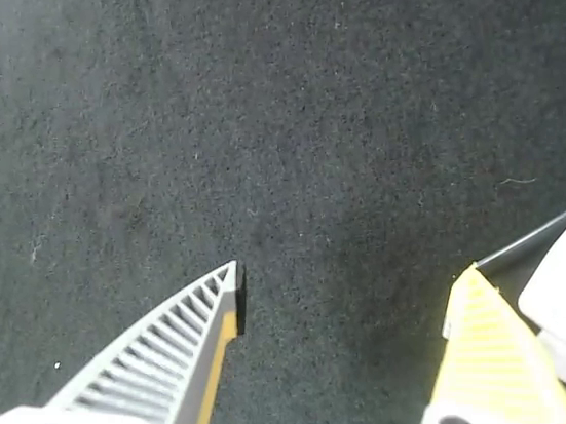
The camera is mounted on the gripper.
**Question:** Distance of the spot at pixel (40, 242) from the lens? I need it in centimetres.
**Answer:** 21 centimetres

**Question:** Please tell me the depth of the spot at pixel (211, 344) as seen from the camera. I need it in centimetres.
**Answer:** 10 centimetres

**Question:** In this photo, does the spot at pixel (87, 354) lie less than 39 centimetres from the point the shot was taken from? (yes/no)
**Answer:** Yes

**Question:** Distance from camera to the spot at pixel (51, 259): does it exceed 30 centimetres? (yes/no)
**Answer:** No

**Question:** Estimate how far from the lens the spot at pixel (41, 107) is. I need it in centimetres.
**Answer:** 22 centimetres

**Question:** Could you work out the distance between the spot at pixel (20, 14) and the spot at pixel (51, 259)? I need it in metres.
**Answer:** 0.14 metres

